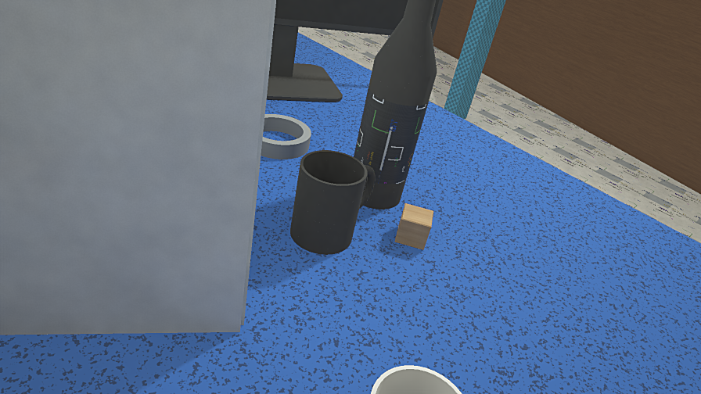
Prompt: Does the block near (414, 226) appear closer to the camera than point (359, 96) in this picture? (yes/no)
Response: yes

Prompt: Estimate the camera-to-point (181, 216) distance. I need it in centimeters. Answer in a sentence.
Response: From where the picture was taken, point (181, 216) is about 38.2cm away.

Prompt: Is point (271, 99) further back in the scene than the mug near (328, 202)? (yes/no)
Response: yes

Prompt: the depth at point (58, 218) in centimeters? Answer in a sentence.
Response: In this image, the depth of point (58, 218) is roughly 36.4cm.

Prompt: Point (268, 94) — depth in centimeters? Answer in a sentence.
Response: In this image, the depth of point (268, 94) is roughly 89.3cm.

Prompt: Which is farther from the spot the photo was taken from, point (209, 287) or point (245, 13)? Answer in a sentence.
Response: Depth comparison of point (209, 287) and point (245, 13): the farther is point (209, 287).

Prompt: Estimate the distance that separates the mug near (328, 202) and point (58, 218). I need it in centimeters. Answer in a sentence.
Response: The distance from the mug near (328, 202) to point (58, 218) is 25.5cm.

